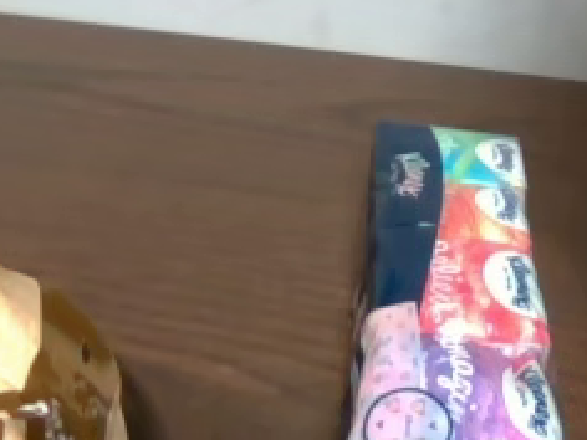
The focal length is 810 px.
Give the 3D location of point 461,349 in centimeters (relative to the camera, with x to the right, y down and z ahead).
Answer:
(5.6, 4.3, 26.4)

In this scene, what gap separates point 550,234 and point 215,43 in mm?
307

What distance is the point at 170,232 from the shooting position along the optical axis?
416mm

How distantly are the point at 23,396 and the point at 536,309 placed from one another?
179 millimetres

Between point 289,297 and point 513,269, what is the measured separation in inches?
4.61

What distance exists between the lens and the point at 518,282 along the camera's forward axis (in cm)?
29.5

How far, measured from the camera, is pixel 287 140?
50.2cm

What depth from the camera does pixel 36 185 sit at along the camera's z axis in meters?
0.447

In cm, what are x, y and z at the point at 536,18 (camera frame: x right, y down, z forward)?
(17.8, -14.8, 58.6)

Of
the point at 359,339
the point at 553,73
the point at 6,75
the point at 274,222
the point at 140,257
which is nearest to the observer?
the point at 359,339

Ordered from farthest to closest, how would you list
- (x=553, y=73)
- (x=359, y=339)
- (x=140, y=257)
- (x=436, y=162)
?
1. (x=553, y=73)
2. (x=140, y=257)
3. (x=436, y=162)
4. (x=359, y=339)

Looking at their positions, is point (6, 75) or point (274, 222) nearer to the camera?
point (274, 222)

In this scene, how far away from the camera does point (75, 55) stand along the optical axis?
586 millimetres

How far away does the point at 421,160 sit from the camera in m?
0.370

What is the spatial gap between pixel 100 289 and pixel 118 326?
0.027 meters

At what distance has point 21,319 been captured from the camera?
11.78 inches

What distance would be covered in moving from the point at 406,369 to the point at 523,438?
4.2 centimetres

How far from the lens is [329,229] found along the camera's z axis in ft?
1.397

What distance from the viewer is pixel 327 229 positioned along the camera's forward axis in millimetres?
426

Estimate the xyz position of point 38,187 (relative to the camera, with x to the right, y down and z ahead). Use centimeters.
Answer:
(-13.7, -1.7, 44.4)

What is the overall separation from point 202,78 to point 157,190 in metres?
0.146

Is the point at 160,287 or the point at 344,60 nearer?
the point at 160,287

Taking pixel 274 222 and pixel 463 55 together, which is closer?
pixel 274 222
